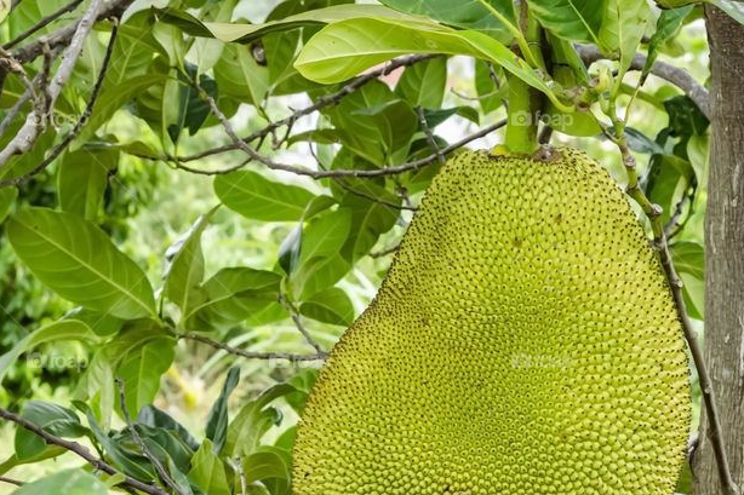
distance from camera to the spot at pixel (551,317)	4 ft.
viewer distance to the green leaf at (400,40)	4 ft.
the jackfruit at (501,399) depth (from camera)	4 ft.
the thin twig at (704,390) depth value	4 ft.
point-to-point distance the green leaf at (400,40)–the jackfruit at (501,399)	1 ft.
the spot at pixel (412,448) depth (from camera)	5 ft.
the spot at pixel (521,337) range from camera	4 ft.
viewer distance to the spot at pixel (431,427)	5 ft.
